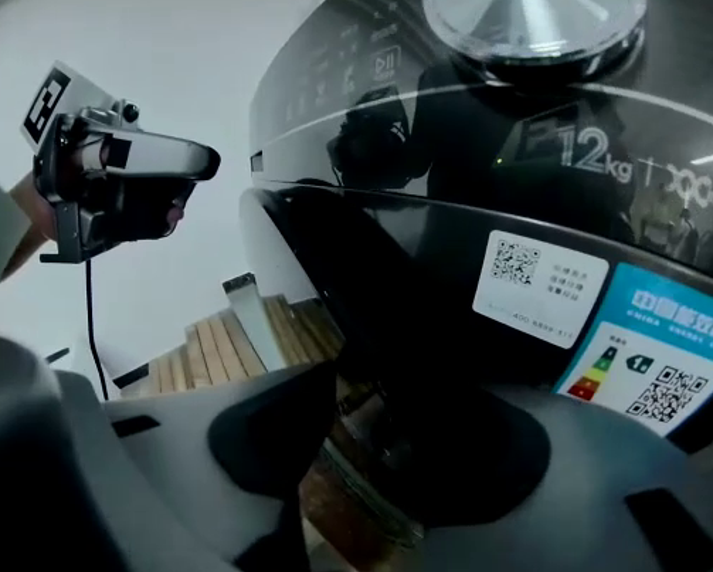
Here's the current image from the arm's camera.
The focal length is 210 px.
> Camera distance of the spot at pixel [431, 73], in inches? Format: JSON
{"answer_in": 2.0}
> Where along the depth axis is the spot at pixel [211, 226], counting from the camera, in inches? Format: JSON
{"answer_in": 45.7}
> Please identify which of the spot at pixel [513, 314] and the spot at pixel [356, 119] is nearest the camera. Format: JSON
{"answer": "spot at pixel [513, 314]"}
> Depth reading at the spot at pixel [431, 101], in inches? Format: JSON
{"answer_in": 2.2}
